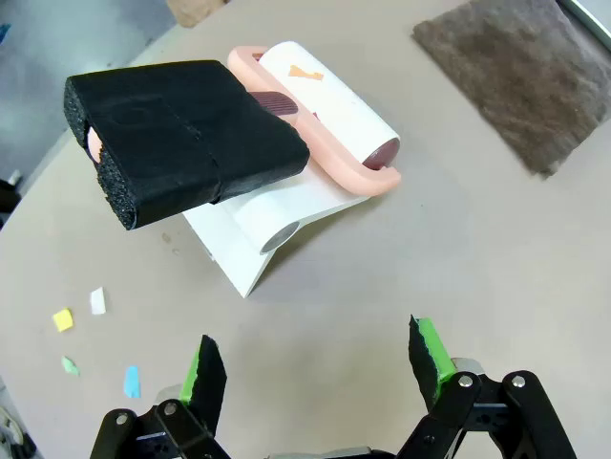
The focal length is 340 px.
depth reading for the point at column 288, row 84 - 189 millimetres
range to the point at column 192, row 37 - 274 millimetres
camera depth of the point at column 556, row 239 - 222 millimetres
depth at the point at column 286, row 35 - 263 millimetres
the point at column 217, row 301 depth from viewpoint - 246 millimetres
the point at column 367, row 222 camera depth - 240 millimetres
